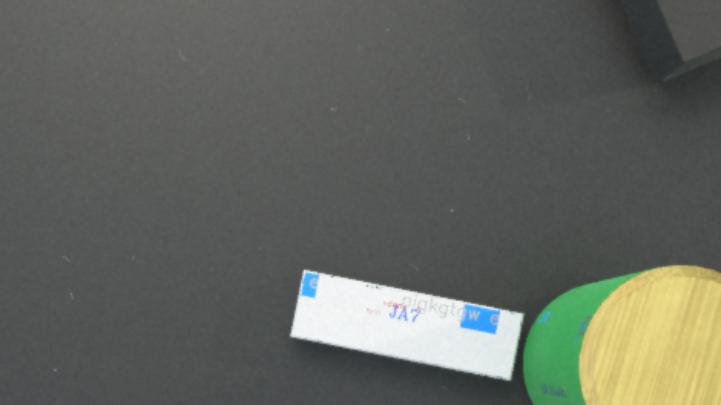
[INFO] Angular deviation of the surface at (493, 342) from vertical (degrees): 90
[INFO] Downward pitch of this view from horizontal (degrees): 83
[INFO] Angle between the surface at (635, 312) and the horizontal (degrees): 0
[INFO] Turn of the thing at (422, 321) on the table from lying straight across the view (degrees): 11
